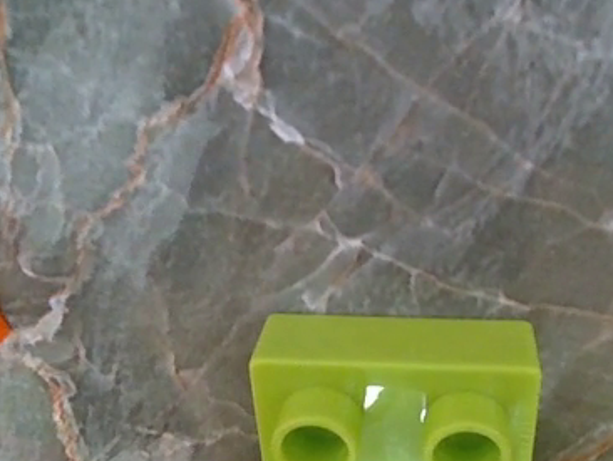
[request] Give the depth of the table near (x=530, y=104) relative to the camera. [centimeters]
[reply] ~6.3 cm
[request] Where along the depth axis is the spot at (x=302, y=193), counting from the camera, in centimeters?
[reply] ~7.2 cm
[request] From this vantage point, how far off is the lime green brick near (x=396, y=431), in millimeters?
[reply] ~72 mm
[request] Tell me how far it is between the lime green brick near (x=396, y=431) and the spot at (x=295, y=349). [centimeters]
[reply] ~1.4 cm
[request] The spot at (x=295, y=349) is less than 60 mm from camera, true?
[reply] nope
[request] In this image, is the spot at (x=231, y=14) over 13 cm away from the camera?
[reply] nope
